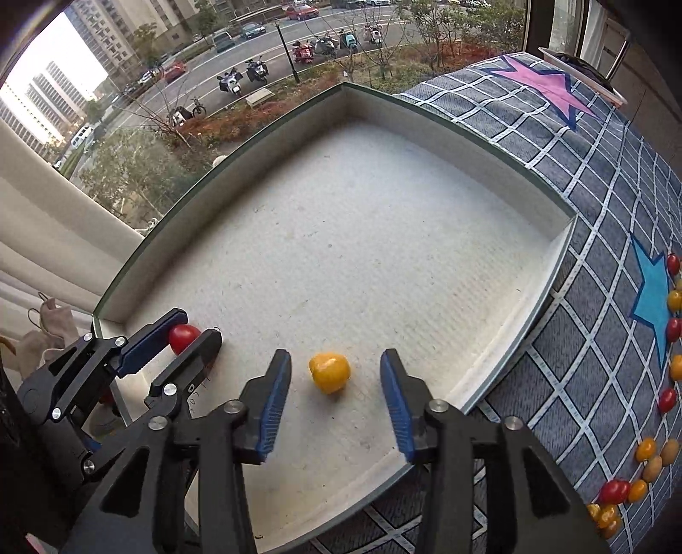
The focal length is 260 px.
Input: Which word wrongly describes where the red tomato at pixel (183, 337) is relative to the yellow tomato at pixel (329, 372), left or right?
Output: right
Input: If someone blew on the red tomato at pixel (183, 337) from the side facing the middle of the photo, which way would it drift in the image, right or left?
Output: left
